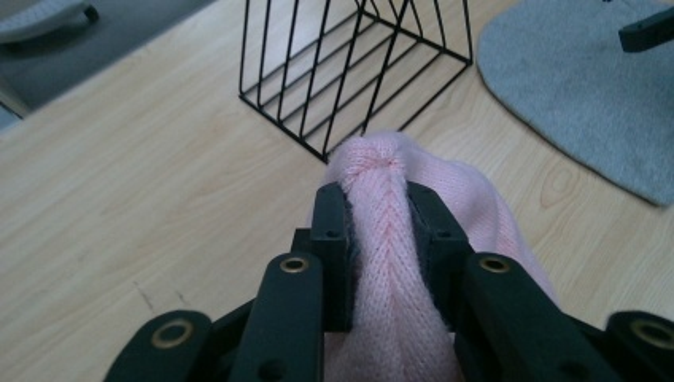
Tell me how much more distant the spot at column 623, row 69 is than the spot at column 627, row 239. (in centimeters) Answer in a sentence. The spot at column 623, row 69 sits deeper in the scene than the spot at column 627, row 239, by 7.9 cm.
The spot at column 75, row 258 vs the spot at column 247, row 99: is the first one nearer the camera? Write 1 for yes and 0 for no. 1
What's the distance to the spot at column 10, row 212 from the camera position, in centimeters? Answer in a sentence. The camera sees the spot at column 10, row 212 at a depth of 31.4 cm.
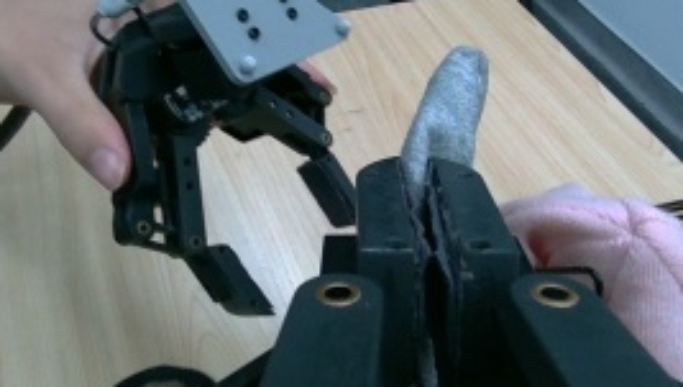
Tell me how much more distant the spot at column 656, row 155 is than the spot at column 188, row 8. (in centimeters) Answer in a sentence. The spot at column 656, row 155 sits deeper in the scene than the spot at column 188, row 8, by 35.1 cm.
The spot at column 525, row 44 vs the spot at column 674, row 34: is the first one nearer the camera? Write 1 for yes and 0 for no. 1
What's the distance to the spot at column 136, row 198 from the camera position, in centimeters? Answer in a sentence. The camera sees the spot at column 136, row 198 at a depth of 21.5 cm.
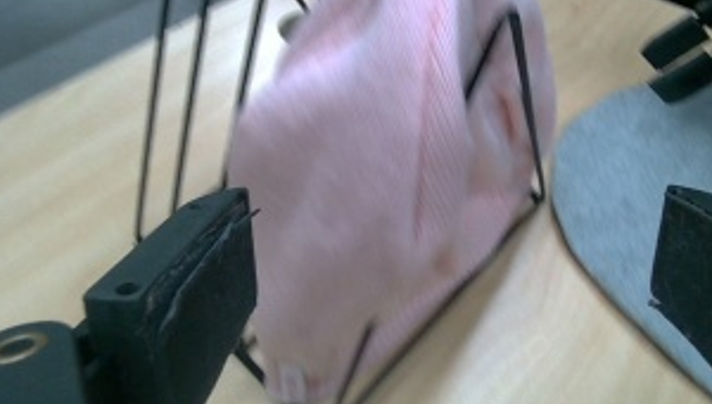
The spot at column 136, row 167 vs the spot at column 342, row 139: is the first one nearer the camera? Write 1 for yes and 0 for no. 0
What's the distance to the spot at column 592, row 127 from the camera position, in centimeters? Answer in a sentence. The camera sees the spot at column 592, row 127 at a depth of 34.5 cm.
